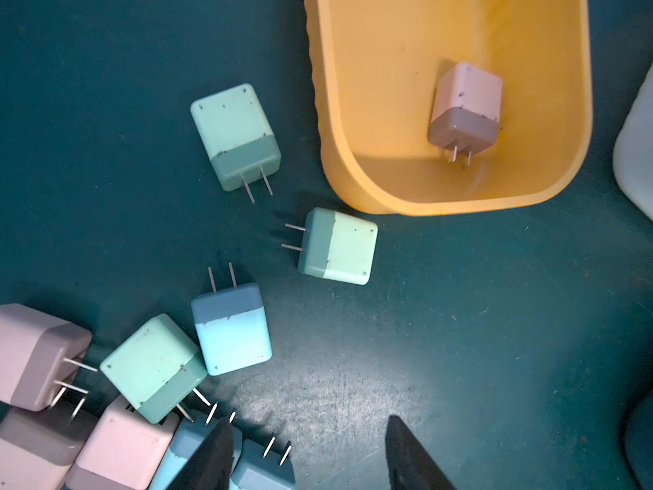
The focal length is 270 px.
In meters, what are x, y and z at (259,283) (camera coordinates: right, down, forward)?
(-0.047, 0.026, 0.189)

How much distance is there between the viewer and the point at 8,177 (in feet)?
0.503

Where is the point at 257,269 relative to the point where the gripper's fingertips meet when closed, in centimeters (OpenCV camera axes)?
(-4.3, -3.9, 9.6)

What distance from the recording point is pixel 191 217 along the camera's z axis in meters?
0.178

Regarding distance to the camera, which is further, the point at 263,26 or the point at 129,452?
the point at 263,26

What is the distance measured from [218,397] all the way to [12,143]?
19.4 cm

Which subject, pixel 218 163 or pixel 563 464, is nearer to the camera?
pixel 218 163

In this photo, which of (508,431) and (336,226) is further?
(508,431)

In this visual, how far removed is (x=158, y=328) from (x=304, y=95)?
0.562 feet

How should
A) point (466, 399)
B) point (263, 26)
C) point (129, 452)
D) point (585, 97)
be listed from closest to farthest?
point (129, 452) < point (585, 97) < point (263, 26) < point (466, 399)

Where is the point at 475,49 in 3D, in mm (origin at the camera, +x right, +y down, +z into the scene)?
(114, -141, 227)

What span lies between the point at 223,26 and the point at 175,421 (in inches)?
9.52

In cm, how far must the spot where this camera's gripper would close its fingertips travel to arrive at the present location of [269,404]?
11.5

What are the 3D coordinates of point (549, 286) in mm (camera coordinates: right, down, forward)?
(194, 34, 251)

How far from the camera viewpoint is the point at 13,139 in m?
0.155

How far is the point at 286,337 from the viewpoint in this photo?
193 millimetres

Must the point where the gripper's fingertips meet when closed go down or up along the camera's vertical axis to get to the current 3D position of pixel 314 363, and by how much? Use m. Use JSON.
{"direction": "down", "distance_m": 0.027}

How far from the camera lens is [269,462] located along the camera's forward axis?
17.7cm

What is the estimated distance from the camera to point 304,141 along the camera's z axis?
0.198m

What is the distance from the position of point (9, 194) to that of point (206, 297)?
13.1 centimetres

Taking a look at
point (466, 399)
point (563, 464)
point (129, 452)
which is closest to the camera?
point (129, 452)

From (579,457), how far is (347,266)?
0.289 m

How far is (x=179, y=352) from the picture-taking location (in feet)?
0.502

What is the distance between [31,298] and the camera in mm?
155

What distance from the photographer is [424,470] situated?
0.066 m

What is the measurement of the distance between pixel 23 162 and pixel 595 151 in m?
0.435

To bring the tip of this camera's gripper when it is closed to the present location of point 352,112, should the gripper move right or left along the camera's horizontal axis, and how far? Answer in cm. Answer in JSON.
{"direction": "right", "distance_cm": 2.4}
